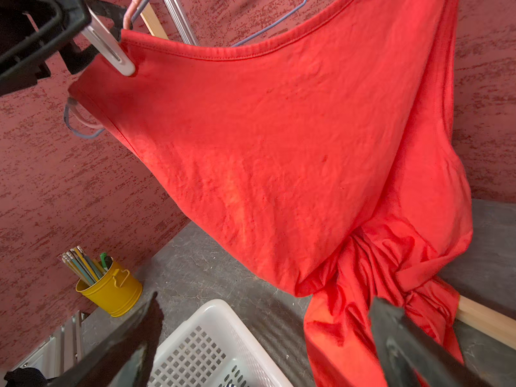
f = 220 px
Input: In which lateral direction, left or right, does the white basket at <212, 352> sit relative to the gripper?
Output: left
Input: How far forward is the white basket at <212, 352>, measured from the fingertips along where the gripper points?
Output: 14.5 centimeters
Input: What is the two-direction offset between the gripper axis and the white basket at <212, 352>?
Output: 8.6 centimeters to the left / 29.7 centimeters down
